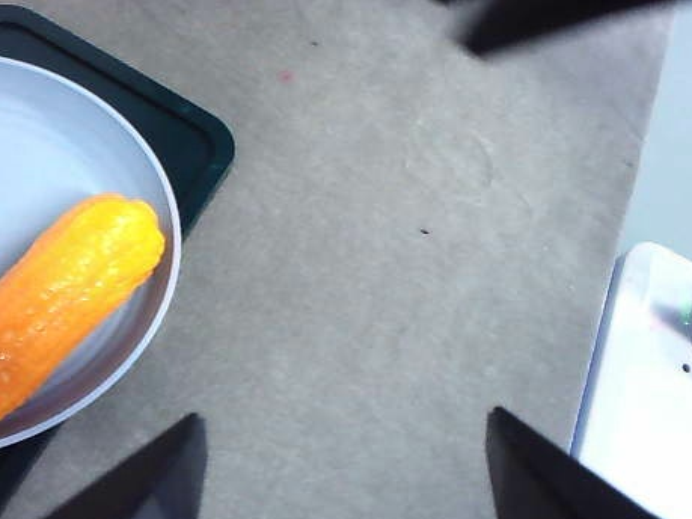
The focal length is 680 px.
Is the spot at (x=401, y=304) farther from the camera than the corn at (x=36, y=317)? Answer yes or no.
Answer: Yes.
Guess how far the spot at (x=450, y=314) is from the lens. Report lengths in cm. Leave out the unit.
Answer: 41.3
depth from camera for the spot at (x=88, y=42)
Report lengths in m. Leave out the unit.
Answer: 0.407
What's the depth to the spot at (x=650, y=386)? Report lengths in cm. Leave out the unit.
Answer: 43.1
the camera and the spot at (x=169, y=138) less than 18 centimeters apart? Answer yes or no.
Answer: No.
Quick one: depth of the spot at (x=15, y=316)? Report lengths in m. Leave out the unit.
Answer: 0.293
